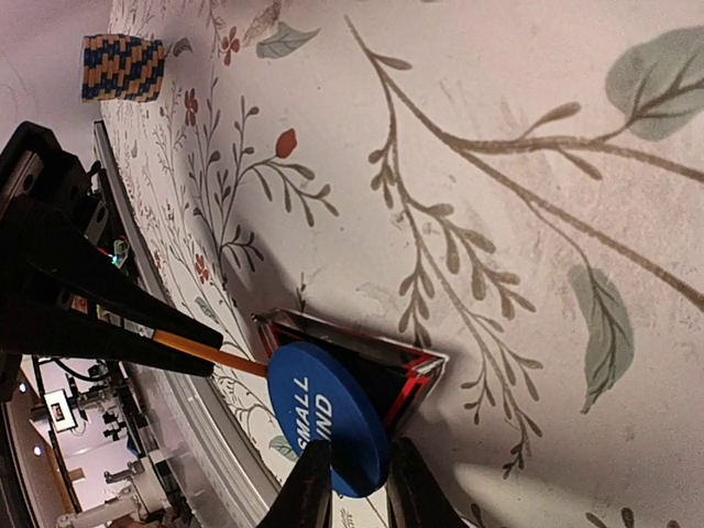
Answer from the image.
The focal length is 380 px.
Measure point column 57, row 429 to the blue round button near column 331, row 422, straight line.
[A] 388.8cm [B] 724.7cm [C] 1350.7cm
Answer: A
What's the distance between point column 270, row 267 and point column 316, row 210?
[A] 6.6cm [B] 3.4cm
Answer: B
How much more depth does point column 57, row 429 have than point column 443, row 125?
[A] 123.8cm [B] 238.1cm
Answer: B
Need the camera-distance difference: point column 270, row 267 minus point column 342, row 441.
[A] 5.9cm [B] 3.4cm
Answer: B
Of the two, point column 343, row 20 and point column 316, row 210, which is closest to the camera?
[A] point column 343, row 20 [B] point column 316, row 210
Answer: A
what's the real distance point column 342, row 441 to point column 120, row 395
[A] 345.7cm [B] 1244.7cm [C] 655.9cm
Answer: A
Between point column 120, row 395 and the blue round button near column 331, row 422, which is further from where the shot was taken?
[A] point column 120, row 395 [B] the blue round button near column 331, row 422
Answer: A
